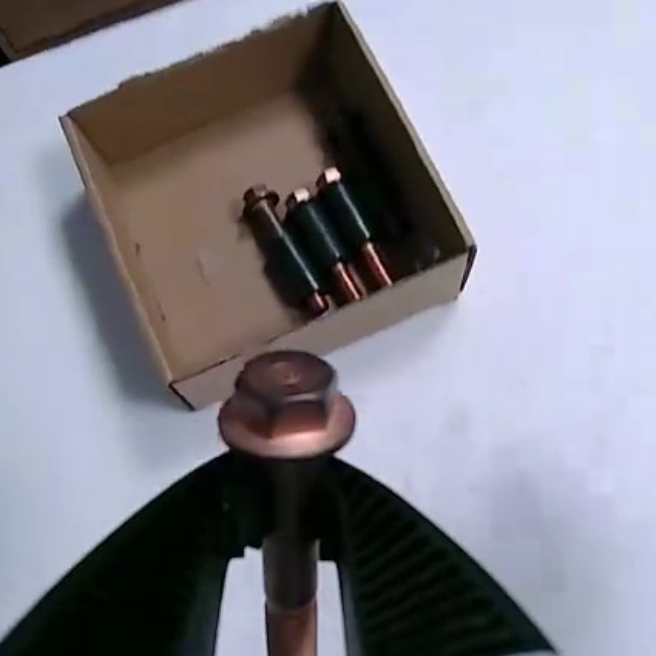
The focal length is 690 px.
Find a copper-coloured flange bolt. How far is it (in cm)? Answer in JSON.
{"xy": [287, 525], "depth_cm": 12.9}
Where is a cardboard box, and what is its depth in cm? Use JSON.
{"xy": [172, 232], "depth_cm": 38.1}
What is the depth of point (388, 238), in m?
0.362
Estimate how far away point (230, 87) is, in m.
0.378
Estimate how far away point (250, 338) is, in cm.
36.0
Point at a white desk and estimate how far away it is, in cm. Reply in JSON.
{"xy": [627, 463], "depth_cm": 33.1}
